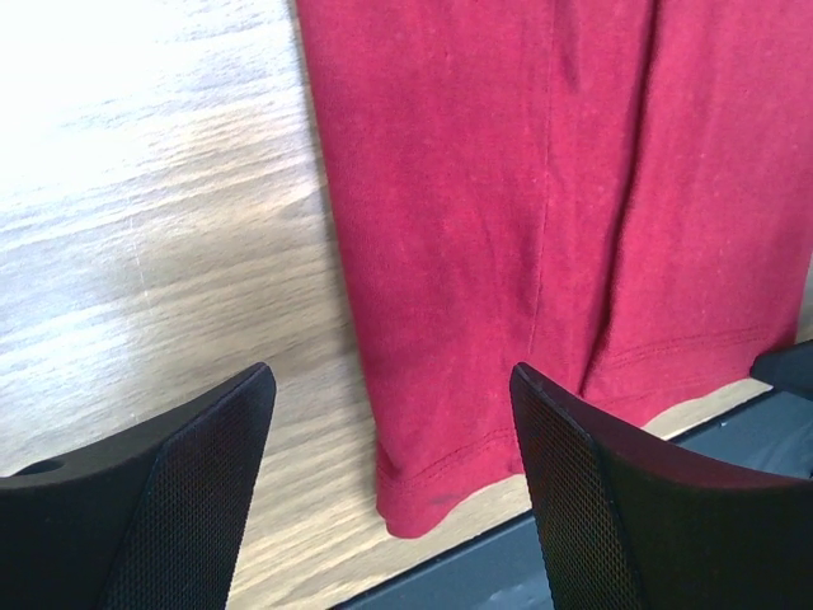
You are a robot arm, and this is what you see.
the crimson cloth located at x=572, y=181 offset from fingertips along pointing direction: 8.8 centimetres
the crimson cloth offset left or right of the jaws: Right 7.2 centimetres
